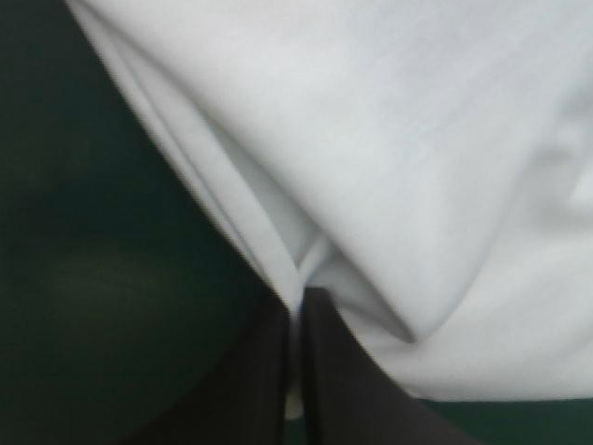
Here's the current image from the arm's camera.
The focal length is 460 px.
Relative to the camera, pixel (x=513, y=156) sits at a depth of 4.8 inches.
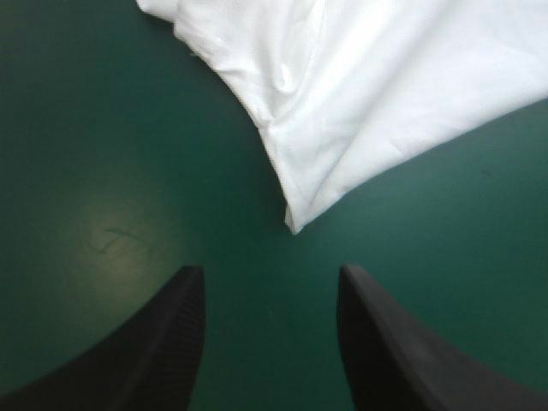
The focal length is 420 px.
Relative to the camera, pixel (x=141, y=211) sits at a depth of 9.4 inches.
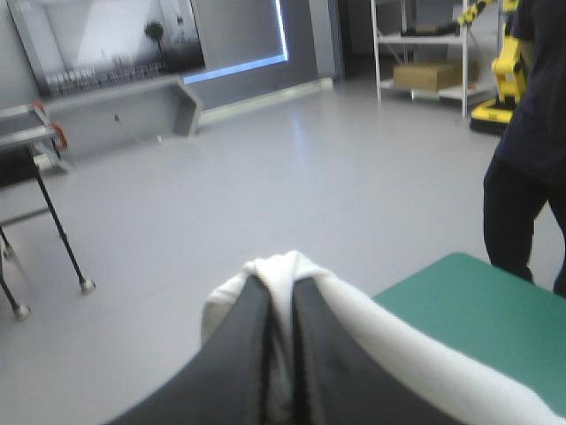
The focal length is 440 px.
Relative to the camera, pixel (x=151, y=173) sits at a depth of 170.9 inches.
